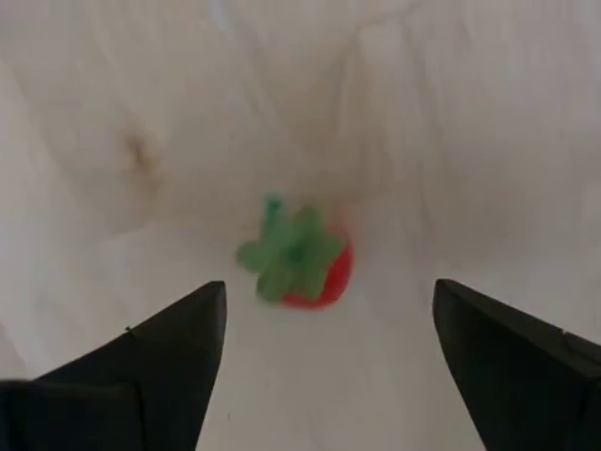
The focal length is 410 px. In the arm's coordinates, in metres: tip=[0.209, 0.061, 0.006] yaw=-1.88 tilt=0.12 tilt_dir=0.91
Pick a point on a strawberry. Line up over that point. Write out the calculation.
Strawberry: pixel (303, 261)
Where the gripper would land: (329, 274)
Gap right in the image: about -0.008 m
Gap up in the image: about 0.004 m
Image right, in the arm's axes = (cos(yaw), sin(yaw)) = (cos(-1.88), sin(-1.88)) = (-0.304, -0.953)
Image up, in the arm's axes = (-sin(yaw), cos(yaw)) = (0.953, -0.304)
Move = gap right * image right + gap up * image up = -0.008 * (-0.304, -0.953) + 0.004 * (0.953, -0.304) = (0.006, 0.006) m
Target = tip + move = (0.209, 0.061) + (0.006, 0.006) = (0.215, 0.067) m
Distance to move = sqrt(0.006^2 + 0.006^2) = 0.008 m
Lined up to begin with (within 0.02 m)? 0.008 < 0.02, so yes
